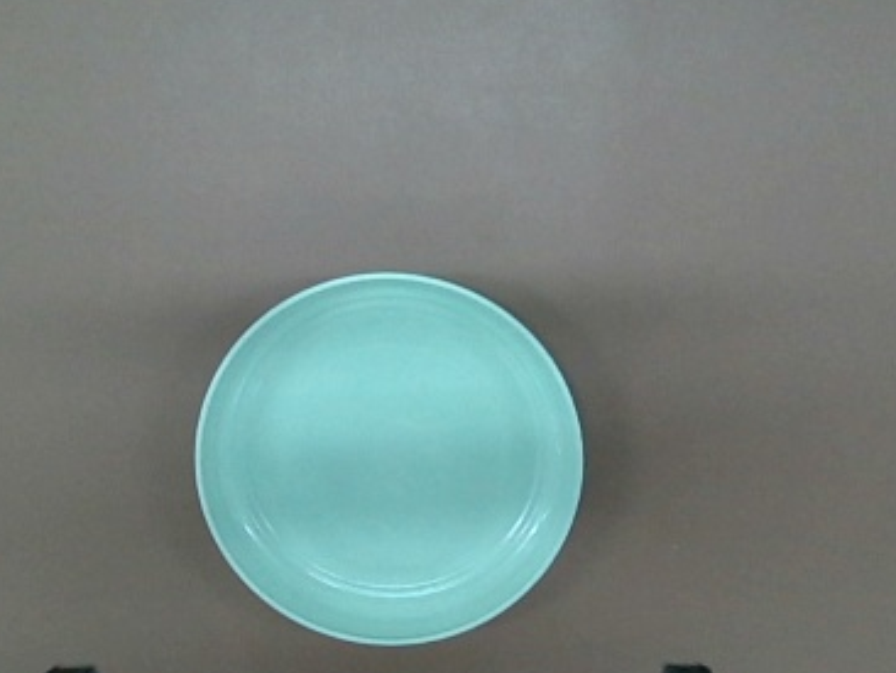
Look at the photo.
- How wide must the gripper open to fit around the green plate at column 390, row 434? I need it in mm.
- Around 196 millimeters, I'd say.
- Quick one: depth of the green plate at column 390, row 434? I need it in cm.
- About 50.3 centimeters from the camera.
